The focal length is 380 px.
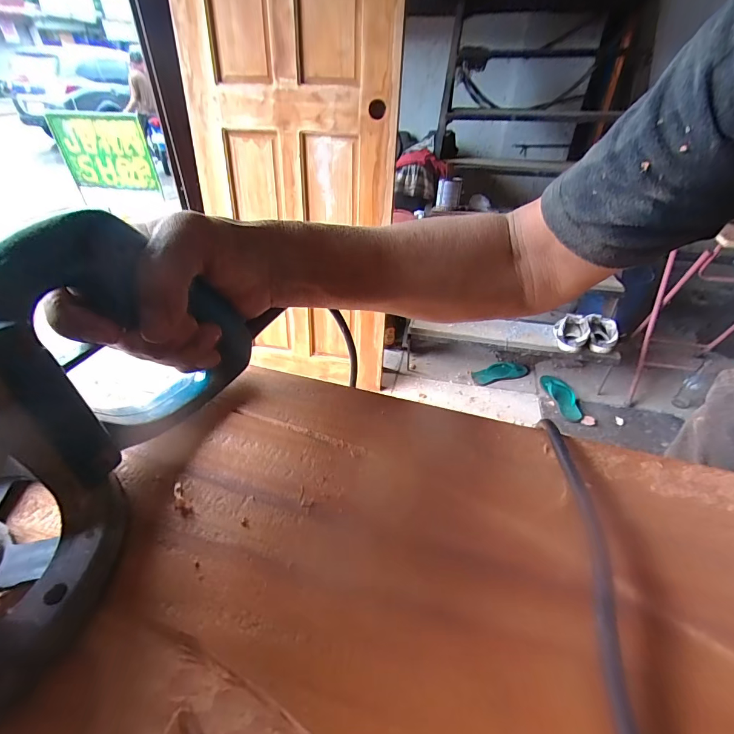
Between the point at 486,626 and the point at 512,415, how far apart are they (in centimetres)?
144.1

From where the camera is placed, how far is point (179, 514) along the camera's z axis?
20.8 centimetres

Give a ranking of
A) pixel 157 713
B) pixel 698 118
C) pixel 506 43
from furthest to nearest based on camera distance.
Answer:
pixel 506 43 > pixel 698 118 > pixel 157 713

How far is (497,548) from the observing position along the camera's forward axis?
197 millimetres

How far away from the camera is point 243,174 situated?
48.61 inches

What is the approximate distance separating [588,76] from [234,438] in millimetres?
2712

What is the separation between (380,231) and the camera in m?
0.297

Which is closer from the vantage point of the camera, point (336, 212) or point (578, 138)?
point (336, 212)

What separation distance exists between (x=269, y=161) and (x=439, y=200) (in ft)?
2.767

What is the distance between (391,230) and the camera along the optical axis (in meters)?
0.303

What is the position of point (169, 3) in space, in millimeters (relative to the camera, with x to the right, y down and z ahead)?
(-576, -1062, 1109)

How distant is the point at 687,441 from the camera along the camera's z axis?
0.520 meters

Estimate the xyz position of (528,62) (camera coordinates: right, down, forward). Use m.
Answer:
(0.845, -1.593, 1.987)

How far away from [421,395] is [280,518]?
4.568 feet

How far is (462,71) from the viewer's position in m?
1.963

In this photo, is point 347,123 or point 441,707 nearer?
point 441,707

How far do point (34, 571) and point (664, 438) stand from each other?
174.7 centimetres

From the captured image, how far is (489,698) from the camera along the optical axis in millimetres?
151

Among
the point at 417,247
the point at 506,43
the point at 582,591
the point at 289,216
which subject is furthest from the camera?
the point at 506,43

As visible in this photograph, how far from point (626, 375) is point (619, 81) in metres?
1.600

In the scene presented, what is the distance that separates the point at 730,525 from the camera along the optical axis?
8.09 inches

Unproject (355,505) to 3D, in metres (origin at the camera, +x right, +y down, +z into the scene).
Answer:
(-0.007, 0.078, 0.214)

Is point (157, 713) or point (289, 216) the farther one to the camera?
point (289, 216)
